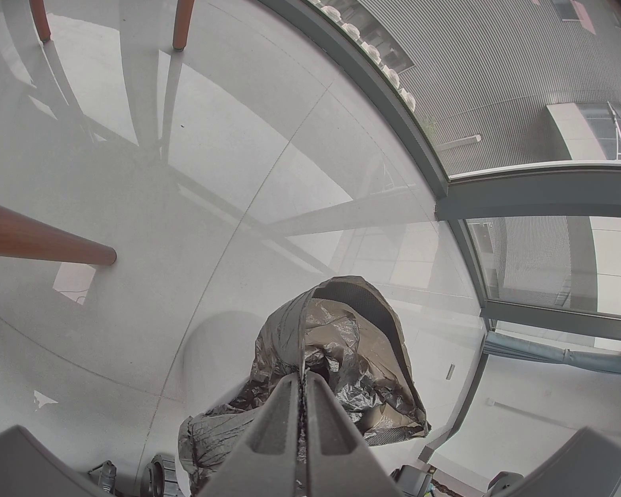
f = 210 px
depth of pixel (x=442, y=394):
1.167 m.
depth to pixel (x=408, y=258):
0.696 m.
distance from pixel (x=408, y=258) to pixel (x=429, y=371):
0.721 m.
farthest of pixel (x=258, y=254) and pixel (x=429, y=371):
Pixel (x=429, y=371).
distance from pixel (x=138, y=171) to pixel (x=442, y=394):
1.982 m.
